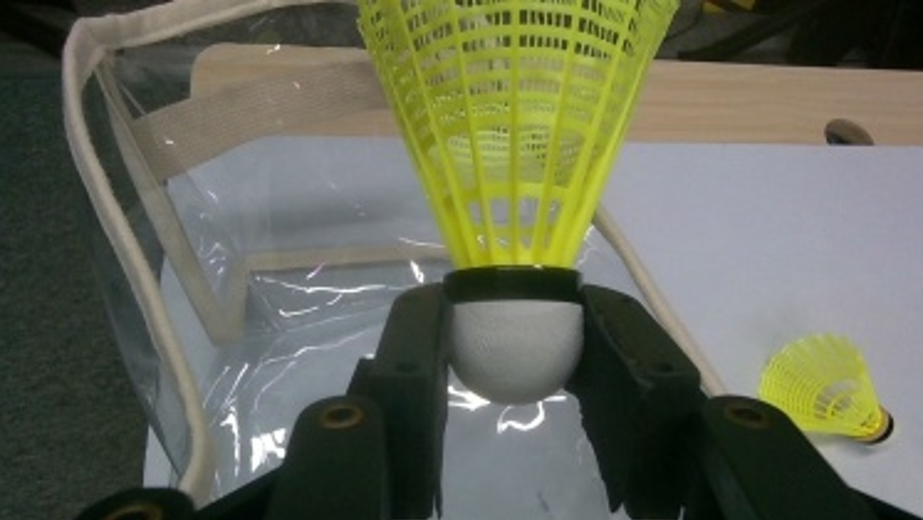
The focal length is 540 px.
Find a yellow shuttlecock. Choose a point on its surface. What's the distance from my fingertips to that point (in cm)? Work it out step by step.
Where the fingertips would meet: at (509, 328), depth ~ 11.2 cm
Yellow shuttlecock: at (815, 385), depth ~ 32.9 cm
Forward = object depth - fingertip depth = 32.9 - 11.2 = 21.7 cm
Right of the fingertips ~ 21.0 cm
Down from the fingertips ~ 4.8 cm
Straight-line distance = sqrt(forward**2 + right**2 + down**2) = sqrt(21.7**2 + 21.0**2 + 4.8**2) = 30.6 cm
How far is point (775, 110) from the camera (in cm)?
47.9
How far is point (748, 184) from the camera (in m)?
0.409
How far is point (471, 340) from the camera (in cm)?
10.1
